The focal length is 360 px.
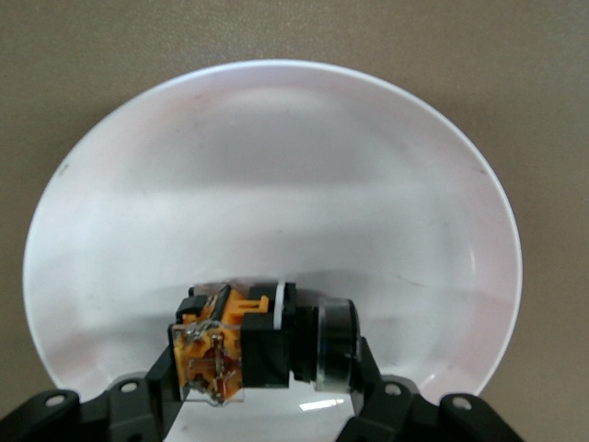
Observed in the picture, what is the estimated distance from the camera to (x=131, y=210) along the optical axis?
12.8cm

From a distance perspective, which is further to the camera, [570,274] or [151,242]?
[570,274]

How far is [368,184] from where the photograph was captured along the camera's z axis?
0.431 ft

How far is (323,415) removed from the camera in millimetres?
170

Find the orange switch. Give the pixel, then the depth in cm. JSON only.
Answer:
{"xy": [262, 345], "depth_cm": 12.1}

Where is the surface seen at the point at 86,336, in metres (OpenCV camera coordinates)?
(-0.084, 0.046, 0.142)

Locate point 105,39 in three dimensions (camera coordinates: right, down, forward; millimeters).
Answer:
(-63, -60, 115)

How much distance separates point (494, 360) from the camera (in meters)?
0.145

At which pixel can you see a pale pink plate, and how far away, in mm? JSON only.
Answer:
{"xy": [276, 184], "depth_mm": 130}

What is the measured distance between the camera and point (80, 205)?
121 millimetres

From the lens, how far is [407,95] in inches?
4.15

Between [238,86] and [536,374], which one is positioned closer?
[238,86]

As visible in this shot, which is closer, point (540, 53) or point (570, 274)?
point (540, 53)

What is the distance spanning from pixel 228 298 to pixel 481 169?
101mm

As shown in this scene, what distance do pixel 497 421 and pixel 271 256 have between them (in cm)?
8.8

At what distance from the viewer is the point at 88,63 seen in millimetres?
118

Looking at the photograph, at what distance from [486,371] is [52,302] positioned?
17.4cm

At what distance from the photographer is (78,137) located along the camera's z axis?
126 millimetres

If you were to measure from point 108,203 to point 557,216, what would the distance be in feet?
0.579
